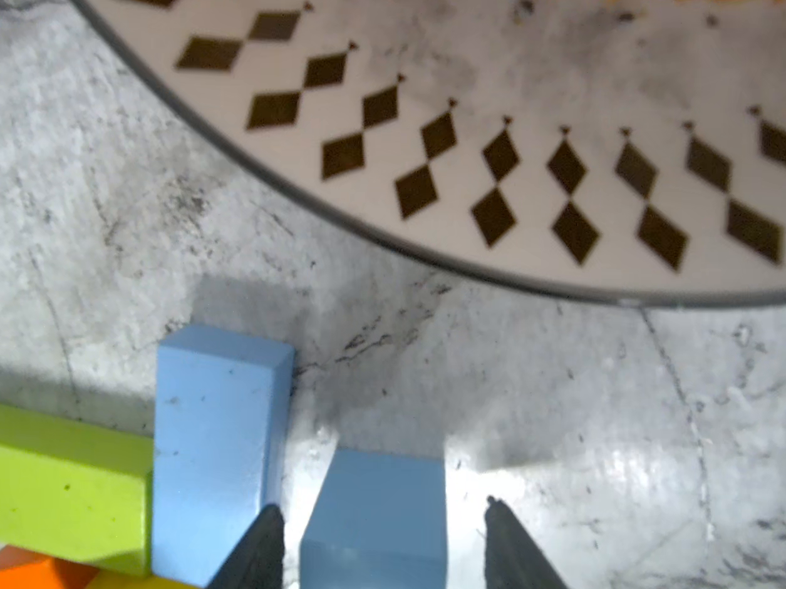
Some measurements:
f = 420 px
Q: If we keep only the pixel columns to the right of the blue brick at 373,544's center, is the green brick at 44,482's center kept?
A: no
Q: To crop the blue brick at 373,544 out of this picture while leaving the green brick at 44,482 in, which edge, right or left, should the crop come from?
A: right
